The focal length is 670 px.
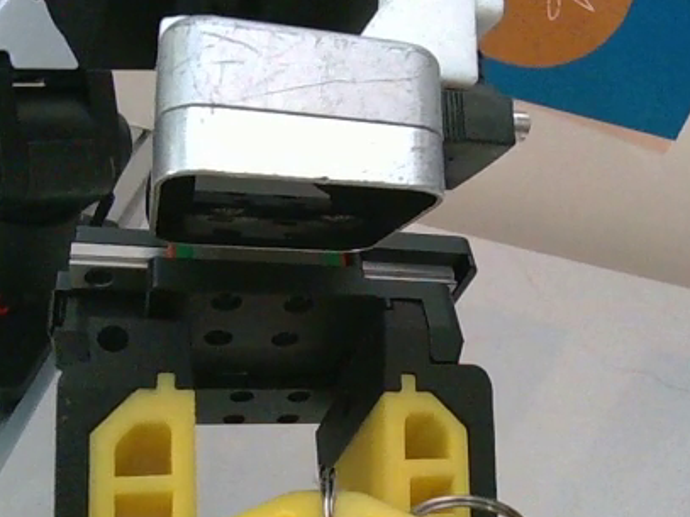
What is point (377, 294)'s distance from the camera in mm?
147

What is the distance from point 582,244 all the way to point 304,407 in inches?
25.27

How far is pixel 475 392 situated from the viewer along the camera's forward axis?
14.7 centimetres

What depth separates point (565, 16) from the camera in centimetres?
63.9

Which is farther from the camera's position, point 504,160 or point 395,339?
point 504,160

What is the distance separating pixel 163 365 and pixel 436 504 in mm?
60

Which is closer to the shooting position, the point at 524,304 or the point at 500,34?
the point at 524,304

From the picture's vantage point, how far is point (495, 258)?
2.143 feet

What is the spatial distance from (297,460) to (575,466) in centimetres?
18.2

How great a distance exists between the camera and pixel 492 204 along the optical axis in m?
0.73

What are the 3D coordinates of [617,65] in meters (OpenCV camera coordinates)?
(0.265, -0.187, 0.662)

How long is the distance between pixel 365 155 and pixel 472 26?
3.4cm

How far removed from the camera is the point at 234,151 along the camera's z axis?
0.283 feet

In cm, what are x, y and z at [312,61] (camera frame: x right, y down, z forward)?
(-0.4, -2.7, 9.2)

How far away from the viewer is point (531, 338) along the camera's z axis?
0.54 metres

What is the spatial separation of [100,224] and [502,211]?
1.424ft

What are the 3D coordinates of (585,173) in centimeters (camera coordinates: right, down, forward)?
(25.4, -8.9, 71.8)

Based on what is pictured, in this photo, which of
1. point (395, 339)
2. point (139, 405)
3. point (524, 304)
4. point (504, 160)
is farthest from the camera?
point (504, 160)

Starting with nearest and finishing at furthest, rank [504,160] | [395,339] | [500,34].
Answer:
[395,339], [500,34], [504,160]

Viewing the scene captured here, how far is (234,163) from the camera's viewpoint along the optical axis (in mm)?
86

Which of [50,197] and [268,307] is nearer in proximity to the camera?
[268,307]

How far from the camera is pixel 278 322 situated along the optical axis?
148 mm

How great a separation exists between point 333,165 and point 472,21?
1.56 inches
